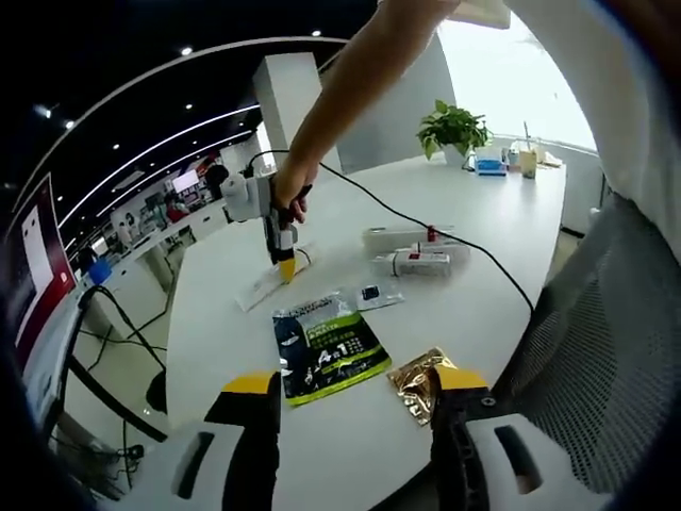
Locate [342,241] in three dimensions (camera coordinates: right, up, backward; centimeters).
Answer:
(-2.1, 6.2, -48.6)

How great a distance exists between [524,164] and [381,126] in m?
2.600

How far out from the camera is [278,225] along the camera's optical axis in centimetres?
33.9

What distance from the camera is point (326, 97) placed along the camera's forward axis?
0.243 m

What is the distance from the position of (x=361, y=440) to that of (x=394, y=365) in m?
0.084

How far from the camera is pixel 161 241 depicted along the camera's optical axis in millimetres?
1677

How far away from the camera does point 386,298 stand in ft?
0.982

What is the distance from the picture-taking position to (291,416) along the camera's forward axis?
0.181m

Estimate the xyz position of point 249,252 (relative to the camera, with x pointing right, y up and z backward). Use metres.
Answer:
(-0.279, 0.045, -0.569)

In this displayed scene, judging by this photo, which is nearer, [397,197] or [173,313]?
[173,313]

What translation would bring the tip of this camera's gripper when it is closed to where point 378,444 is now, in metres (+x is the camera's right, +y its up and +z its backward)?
(0.025, -0.095, -0.020)

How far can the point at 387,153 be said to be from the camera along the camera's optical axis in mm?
2899

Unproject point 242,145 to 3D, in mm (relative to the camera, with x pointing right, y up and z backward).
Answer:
(-2822, 3197, -4649)

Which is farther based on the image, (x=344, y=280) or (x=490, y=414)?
(x=344, y=280)

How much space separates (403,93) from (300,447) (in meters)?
3.217

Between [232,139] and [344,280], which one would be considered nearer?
[344,280]

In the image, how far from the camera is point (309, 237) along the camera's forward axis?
54.9 centimetres

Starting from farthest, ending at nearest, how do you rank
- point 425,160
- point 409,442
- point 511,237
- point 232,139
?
point 232,139 → point 425,160 → point 511,237 → point 409,442

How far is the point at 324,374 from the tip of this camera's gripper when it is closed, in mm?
114

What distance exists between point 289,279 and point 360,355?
8.23 inches

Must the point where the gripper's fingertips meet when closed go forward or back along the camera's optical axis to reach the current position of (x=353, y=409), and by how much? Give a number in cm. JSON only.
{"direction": "forward", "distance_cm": 5.5}

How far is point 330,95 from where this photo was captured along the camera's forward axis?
238 millimetres

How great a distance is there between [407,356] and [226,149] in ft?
20.280

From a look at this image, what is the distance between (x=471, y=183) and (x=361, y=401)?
810mm

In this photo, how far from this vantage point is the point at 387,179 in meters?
0.961

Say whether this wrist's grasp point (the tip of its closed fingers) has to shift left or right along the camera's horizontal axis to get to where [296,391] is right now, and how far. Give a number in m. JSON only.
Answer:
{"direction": "left", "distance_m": 0.055}

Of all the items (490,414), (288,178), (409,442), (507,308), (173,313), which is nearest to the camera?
(490,414)
